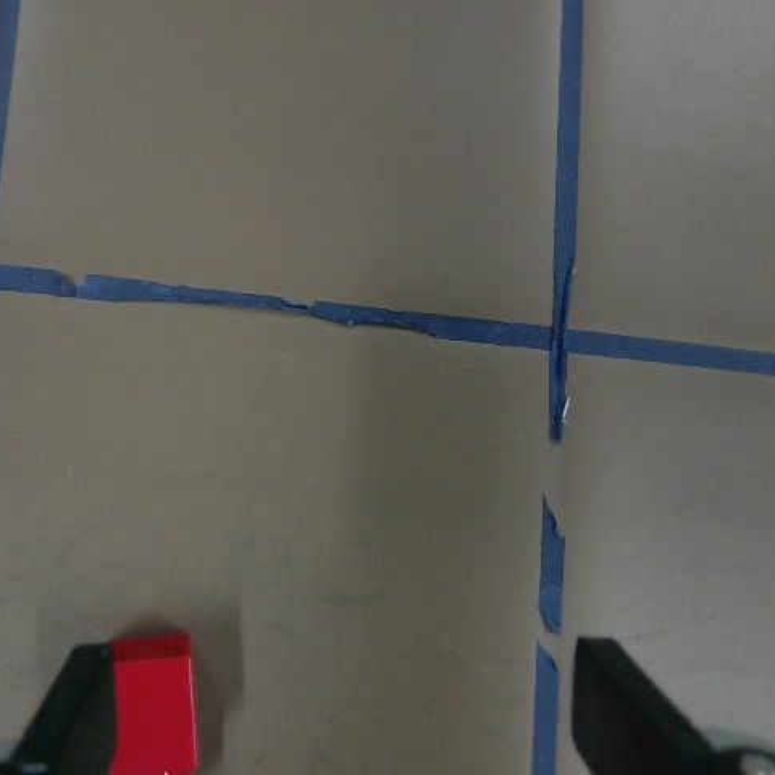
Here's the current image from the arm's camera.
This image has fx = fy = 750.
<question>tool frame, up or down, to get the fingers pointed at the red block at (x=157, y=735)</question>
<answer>Down.</answer>
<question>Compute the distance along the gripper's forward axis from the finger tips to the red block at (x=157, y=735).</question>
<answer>0.077 m.</answer>
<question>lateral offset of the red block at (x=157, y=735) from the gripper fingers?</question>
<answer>0.053 m to the left.</answer>
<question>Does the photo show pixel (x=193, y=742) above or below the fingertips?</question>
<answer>Below.</answer>
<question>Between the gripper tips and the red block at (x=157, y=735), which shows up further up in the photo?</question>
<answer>The gripper tips.</answer>
